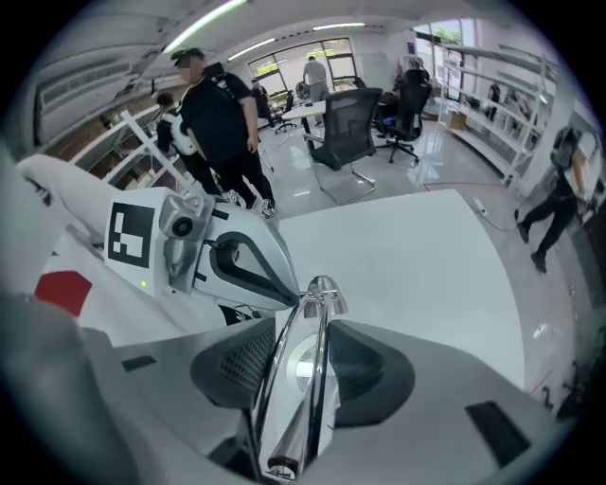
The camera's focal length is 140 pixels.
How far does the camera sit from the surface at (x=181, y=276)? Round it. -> 0.1 meters
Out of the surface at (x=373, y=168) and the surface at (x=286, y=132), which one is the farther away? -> the surface at (x=286, y=132)
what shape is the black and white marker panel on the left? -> roughly square
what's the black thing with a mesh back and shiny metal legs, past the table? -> It's an office chair.
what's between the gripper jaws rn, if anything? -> shiny metal tongs or a similar utensil
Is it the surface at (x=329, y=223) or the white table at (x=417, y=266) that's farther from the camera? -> the surface at (x=329, y=223)
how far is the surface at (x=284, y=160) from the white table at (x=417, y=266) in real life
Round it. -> 2.8 meters
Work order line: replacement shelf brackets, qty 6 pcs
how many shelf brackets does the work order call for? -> The work order calls for 6 pcs.
